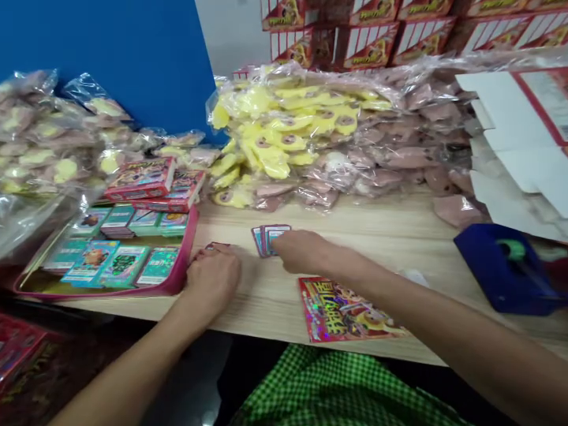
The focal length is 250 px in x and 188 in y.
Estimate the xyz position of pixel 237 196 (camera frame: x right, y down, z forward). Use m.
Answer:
(-0.106, -0.049, 0.553)

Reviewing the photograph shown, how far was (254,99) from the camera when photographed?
50.8 centimetres

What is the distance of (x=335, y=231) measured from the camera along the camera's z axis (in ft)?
1.807

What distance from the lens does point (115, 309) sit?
0.378 meters

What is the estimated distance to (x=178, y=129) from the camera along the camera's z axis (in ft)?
1.922

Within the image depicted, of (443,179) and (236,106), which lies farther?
(443,179)

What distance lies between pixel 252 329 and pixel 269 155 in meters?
0.419

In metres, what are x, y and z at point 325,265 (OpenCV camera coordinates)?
(0.049, 0.085, 0.325)

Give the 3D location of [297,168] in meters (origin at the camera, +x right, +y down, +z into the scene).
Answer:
(0.029, -0.136, 0.571)

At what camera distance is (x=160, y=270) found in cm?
39.9

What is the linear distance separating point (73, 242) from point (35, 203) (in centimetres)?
23.6

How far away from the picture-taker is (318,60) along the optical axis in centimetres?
107.2

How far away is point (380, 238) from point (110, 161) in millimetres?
646

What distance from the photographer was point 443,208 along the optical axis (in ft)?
1.769

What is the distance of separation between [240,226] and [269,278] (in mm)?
164

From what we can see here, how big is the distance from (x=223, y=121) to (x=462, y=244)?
21.94 inches

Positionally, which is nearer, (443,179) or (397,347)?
(397,347)

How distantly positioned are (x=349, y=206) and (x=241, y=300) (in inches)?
12.89

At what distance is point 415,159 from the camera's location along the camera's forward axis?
562 millimetres

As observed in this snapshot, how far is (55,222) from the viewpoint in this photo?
1.464 ft
